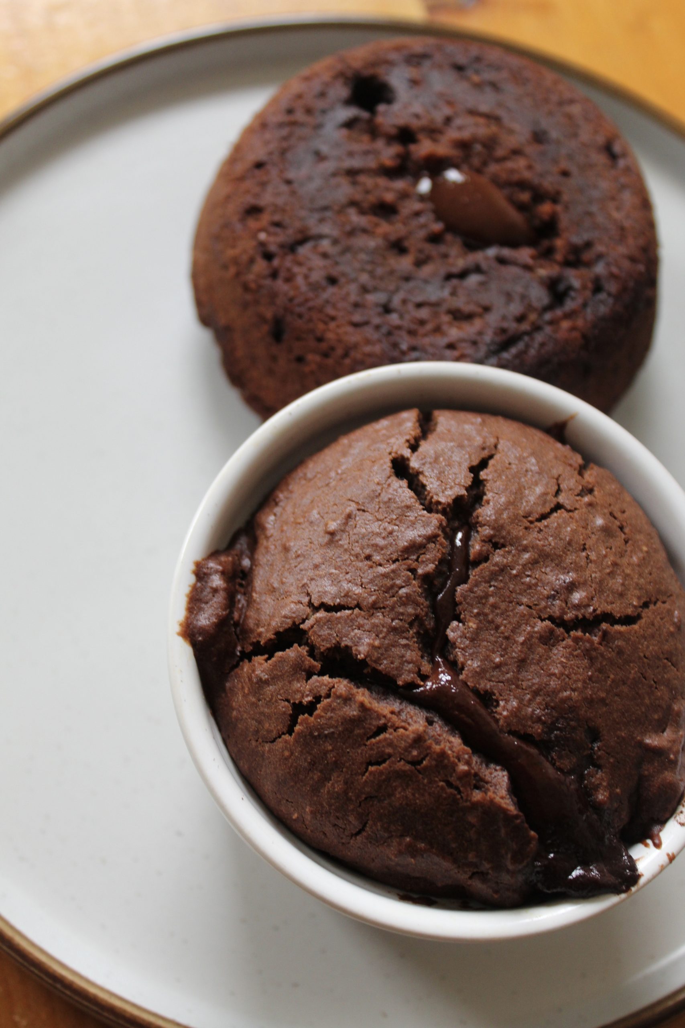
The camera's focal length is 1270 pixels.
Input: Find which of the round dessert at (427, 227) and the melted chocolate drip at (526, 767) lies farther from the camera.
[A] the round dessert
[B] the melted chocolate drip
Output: [A] the round dessert
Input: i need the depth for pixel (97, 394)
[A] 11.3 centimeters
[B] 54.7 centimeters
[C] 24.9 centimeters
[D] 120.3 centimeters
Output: [C] 24.9 centimeters
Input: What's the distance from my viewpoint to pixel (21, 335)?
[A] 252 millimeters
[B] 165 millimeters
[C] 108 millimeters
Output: [A] 252 millimeters
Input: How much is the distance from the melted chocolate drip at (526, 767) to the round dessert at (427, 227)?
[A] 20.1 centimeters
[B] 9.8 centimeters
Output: [B] 9.8 centimeters
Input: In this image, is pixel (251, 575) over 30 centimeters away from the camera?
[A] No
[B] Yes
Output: [A] No
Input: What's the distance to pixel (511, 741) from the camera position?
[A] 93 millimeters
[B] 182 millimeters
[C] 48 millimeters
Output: [B] 182 millimeters
